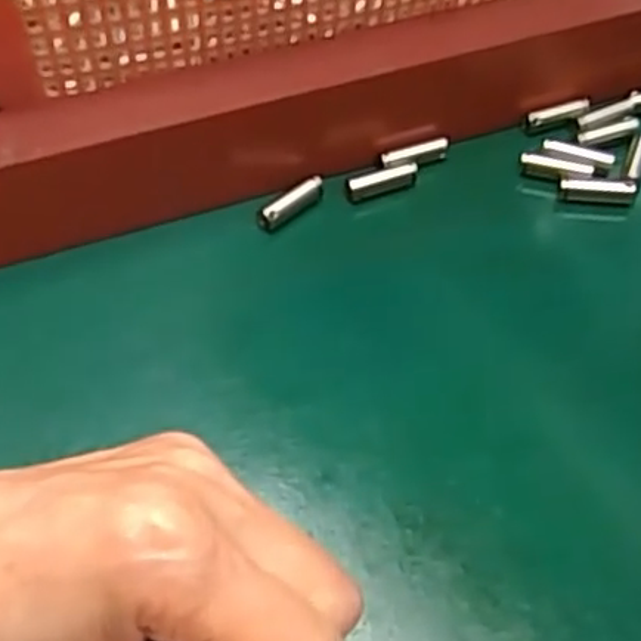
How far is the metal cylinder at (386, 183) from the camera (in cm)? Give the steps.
Edges: (345, 191), (418, 173)
True size ≈ 2.5 cm
Size in pixels = √((418 - 345)² + (191 - 173)²) = 75 px
Focal length ≈ 890 px
Depth = focal length · true size / size in pixels = 890 · 2.5 / 75 = 29.7 cm
